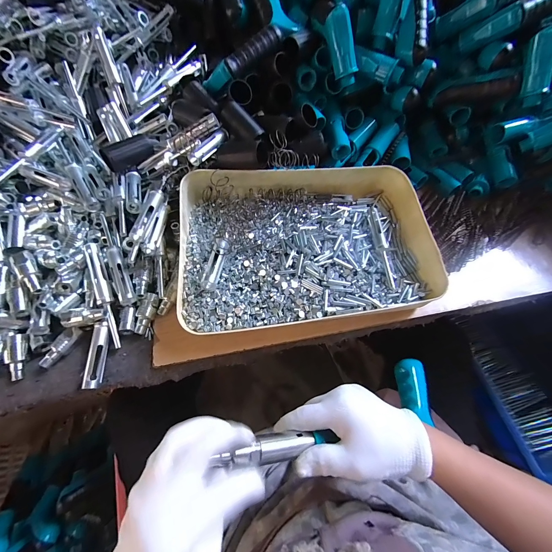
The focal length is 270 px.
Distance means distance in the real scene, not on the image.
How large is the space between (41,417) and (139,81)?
36.07 inches

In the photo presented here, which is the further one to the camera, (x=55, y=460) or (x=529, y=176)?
(x=55, y=460)

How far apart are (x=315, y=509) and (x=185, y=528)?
0.187 meters

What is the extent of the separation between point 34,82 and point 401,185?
1.890 ft

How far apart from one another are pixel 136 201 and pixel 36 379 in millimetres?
242

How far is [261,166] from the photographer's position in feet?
1.157

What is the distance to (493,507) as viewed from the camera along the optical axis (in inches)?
9.70

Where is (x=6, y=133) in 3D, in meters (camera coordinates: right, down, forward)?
(-0.381, -0.202, 0.382)

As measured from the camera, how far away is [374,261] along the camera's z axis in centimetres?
36.5

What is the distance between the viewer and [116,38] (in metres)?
0.435

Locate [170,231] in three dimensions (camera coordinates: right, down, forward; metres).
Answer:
(-0.147, -0.061, 0.375)

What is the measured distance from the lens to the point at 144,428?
1.451 ft

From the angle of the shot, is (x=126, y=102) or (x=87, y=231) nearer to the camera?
(x=87, y=231)

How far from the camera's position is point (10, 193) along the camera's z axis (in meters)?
0.386

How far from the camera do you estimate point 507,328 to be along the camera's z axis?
623 mm

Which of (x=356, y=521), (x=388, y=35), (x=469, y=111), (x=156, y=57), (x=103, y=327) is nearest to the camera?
(x=356, y=521)

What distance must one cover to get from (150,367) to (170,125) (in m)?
0.334

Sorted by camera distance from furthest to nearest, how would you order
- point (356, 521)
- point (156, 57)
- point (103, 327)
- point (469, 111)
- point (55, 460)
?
point (55, 460) → point (156, 57) → point (469, 111) → point (103, 327) → point (356, 521)

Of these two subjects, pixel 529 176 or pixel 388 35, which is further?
pixel 529 176

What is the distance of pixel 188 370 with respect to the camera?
1.075ft

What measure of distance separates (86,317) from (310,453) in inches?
11.31

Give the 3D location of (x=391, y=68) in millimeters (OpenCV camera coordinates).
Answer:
(161, -291, 378)

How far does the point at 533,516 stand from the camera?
238 millimetres
